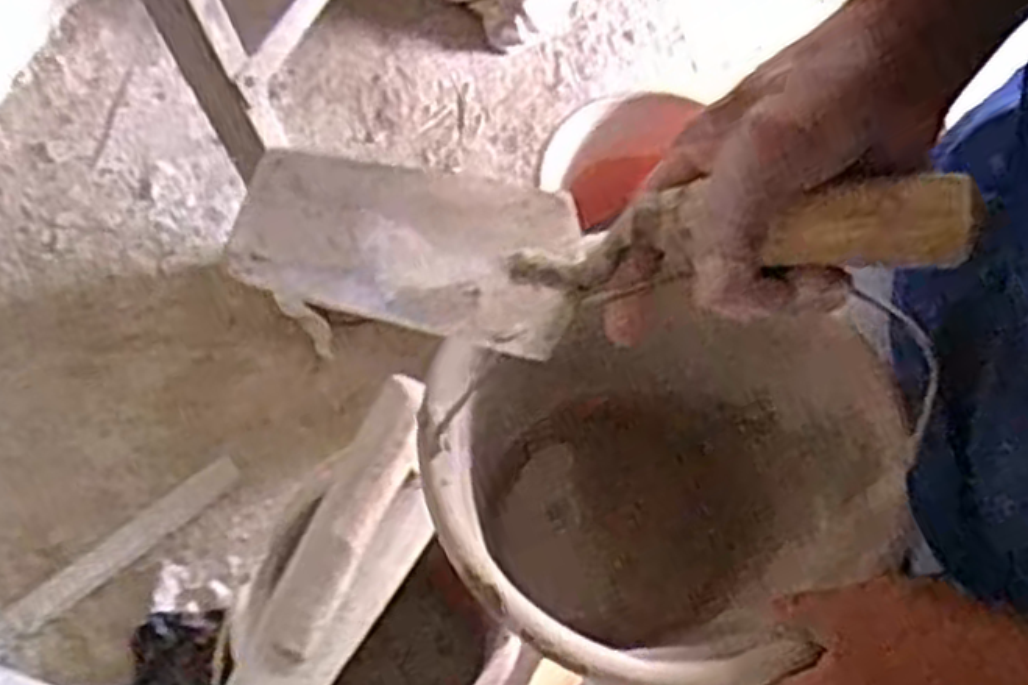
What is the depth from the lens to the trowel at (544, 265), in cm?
43.6
